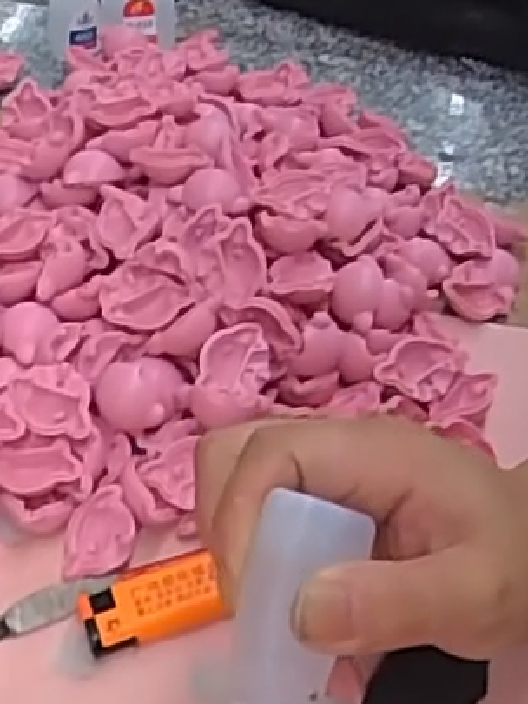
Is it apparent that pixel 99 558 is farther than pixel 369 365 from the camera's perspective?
No

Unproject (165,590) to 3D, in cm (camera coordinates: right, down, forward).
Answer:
(-3.6, 8.6, 38.5)

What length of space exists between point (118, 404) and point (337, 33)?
0.354 meters

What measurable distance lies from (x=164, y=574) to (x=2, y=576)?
6.3 centimetres

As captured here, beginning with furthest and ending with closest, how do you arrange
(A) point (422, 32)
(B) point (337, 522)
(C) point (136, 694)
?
(A) point (422, 32)
(C) point (136, 694)
(B) point (337, 522)

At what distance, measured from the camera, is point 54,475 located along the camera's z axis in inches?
15.67

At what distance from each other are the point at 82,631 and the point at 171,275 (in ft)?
0.476

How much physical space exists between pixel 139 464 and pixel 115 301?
0.072 m

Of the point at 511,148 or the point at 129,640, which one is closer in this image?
the point at 129,640

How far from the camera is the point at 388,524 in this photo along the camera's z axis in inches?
11.00

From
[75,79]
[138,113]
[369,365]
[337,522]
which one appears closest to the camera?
[337,522]

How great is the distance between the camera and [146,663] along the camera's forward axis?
0.377 meters

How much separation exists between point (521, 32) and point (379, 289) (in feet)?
0.972

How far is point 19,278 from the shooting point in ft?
1.497

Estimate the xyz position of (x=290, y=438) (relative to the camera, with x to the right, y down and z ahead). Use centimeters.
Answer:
(0.7, 2.2, 26.9)

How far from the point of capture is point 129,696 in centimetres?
36.8

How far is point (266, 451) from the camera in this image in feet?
0.875

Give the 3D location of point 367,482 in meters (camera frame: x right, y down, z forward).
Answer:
(0.027, 0.033, 0.270)

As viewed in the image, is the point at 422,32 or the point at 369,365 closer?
the point at 369,365

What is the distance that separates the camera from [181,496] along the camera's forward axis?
407 mm

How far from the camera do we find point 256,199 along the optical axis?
0.457 meters

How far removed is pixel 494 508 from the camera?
0.278m

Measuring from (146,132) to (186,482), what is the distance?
0.179 metres
